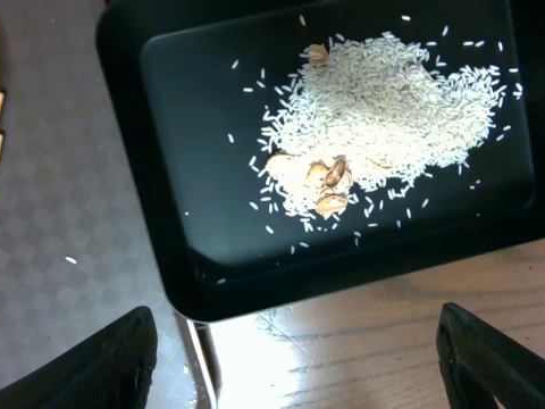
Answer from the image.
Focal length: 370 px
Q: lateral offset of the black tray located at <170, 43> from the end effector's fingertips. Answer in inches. 3.0 in left, approximately.
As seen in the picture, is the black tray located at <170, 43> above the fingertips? Yes.
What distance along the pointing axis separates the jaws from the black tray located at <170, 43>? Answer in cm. 18.1 cm forward.
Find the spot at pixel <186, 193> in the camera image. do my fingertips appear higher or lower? In the camera image, the fingertips appear lower than the spot at pixel <186, 193>.
